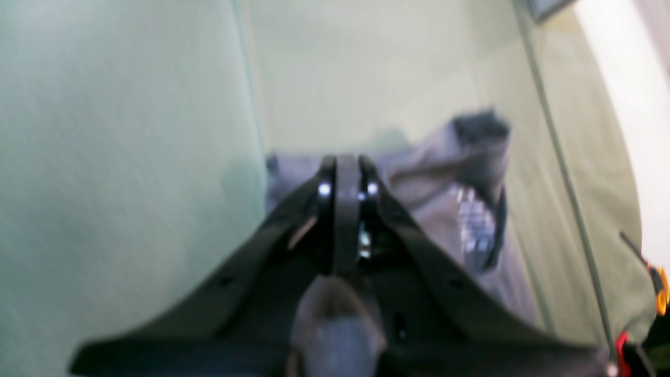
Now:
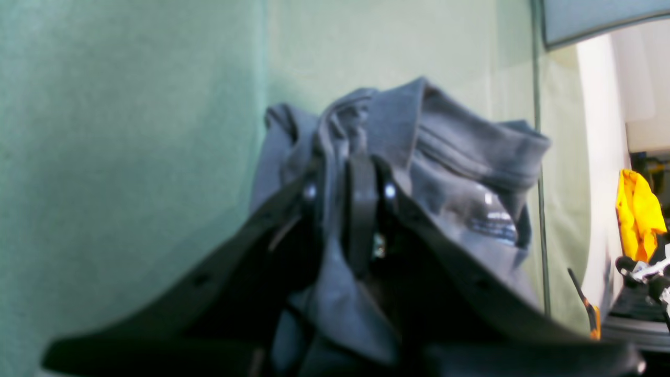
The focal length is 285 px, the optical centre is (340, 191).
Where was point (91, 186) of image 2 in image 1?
[166, 214]
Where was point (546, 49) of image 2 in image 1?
[538, 22]
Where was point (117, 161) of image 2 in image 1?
[177, 197]
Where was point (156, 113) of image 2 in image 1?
[194, 166]
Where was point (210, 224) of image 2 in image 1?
[237, 227]
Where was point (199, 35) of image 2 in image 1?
[212, 113]
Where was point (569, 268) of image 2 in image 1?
[621, 231]
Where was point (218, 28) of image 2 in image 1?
[222, 104]
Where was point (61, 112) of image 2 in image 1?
[146, 176]
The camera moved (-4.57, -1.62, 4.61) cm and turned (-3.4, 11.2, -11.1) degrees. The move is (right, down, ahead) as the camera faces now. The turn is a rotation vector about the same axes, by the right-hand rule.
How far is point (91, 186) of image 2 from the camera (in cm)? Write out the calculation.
Match in image 1: (166, 214)
Lens distortion: small
Corrected for the turn = (166, 214) rotated by (3.4, -11.2, 11.1) degrees = (78, 154)
Shift in y = 154 − 186 = -32 px
Pixels from centre = 154 − 191 = -37 px
Depth = (focal length × move down − pixels from centre × move ahead) / shift = (285 × (-1.62) − (-37) × 4.61) / (-32) = (-461.7 − (-170.57)) / (-32) = -291.13 / (-32) = 9.1 cm
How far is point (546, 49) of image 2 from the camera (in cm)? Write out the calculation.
Match in image 1: (538, 22)
Lens distortion: small
Corrected for the turn = (538, 22) rotated by (3.4, -11.2, 11.1) degrees = (496, 53)
Shift in x = 496 − 546 = -50 px
Pixels from centre = 496 − 340 = 156 px
Depth = (focal length × move right − pixels from centre × move ahead) / shift = (285 × (-4.57) − 156 × 4.61) / (-50) = (-1302.45 − 719.16) / (-50) = -2021.61 / (-50) = 40.4 cm
